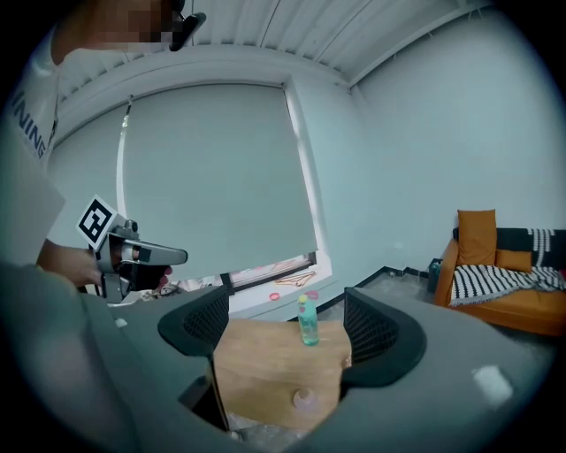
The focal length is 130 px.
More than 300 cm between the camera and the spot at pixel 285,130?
no
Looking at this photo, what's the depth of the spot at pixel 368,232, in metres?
Maybe 1.367 m.
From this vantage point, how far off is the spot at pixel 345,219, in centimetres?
About 123.1 cm from the camera.
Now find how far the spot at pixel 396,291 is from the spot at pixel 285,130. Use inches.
83.8 in or so.
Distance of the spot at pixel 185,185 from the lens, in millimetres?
I'd say 920 mm.
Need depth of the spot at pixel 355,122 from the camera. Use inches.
The spot at pixel 355,122 sits about 52.5 in away.
